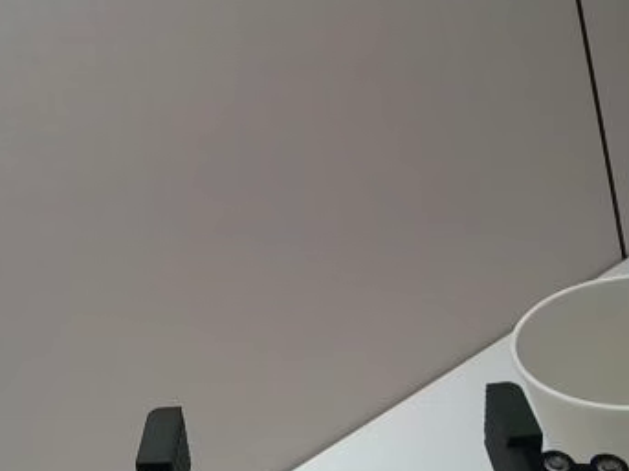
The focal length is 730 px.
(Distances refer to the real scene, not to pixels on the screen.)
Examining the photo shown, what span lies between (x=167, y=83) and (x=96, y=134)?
42 millimetres

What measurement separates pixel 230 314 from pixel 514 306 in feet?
0.67

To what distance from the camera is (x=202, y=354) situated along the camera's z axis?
0.38m

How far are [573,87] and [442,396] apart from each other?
0.22 metres

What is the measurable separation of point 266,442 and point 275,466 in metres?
0.02

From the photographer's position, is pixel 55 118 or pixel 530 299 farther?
pixel 530 299

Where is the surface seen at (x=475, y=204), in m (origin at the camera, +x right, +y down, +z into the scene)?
(0.101, -0.020, 0.455)

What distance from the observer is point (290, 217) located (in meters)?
0.39

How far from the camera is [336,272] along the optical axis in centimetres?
41.5

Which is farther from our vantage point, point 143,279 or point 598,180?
point 598,180

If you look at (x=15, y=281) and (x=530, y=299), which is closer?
(x=15, y=281)

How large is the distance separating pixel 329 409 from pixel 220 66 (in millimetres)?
207

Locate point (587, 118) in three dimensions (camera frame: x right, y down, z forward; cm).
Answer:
(18.5, -8.0, 48.6)

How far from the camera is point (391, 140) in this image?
41.5 centimetres

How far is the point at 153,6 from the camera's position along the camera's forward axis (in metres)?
0.34

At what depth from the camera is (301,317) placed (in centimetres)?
41.0

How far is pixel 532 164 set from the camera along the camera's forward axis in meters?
0.47

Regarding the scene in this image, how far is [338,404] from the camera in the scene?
1.418ft

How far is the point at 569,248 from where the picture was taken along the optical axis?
502 mm

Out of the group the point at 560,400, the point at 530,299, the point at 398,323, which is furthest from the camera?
the point at 530,299

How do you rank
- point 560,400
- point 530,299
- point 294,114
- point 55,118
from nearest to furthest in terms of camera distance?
1. point 560,400
2. point 55,118
3. point 294,114
4. point 530,299

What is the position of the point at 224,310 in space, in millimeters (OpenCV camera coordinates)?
(-48, 39, 386)

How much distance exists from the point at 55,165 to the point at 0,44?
0.06 m
